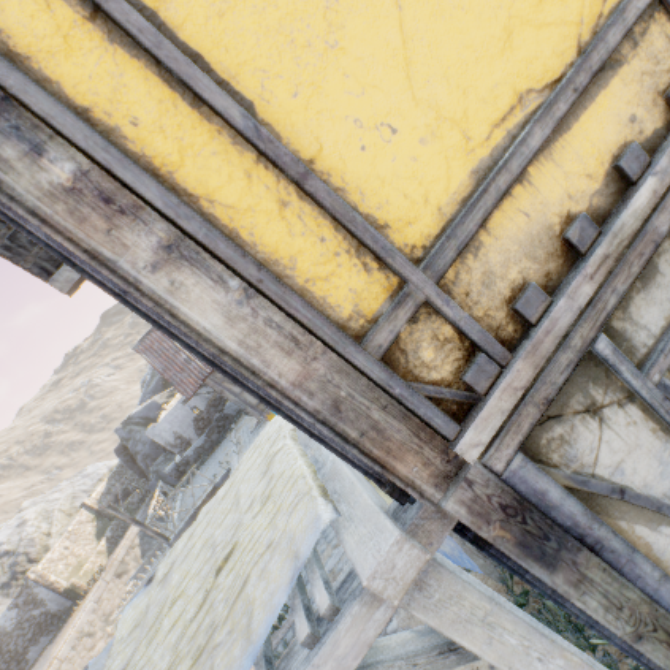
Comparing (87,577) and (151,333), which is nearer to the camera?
(151,333)

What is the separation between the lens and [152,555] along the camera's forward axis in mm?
24290

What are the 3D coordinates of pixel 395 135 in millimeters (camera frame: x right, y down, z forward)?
(244, -767, 1981)

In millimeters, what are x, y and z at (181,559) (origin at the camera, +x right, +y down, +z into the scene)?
(-1269, 1912, 4405)

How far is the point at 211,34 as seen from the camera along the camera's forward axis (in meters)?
1.84

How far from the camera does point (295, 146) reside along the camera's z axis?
1907 millimetres

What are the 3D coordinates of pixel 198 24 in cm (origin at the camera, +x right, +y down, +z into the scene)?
(-44, -104, 183)

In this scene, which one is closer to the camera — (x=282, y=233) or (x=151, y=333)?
(x=282, y=233)

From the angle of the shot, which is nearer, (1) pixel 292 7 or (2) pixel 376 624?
(1) pixel 292 7

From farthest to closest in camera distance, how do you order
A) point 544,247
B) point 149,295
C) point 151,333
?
point 151,333 → point 544,247 → point 149,295

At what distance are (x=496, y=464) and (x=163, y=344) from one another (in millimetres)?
22925

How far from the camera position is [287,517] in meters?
2.99

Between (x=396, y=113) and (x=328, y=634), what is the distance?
215 centimetres

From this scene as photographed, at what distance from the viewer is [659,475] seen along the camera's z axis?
2285mm

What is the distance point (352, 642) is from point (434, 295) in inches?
59.9

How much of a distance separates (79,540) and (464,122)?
38.5 meters

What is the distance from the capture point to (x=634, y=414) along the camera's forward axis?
2237mm

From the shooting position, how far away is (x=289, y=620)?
8.83m

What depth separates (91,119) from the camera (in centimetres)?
178

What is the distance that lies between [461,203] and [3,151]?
5.11 ft

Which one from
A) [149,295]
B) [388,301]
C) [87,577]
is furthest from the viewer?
[87,577]

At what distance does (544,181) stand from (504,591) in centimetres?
466

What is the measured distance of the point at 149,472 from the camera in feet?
120
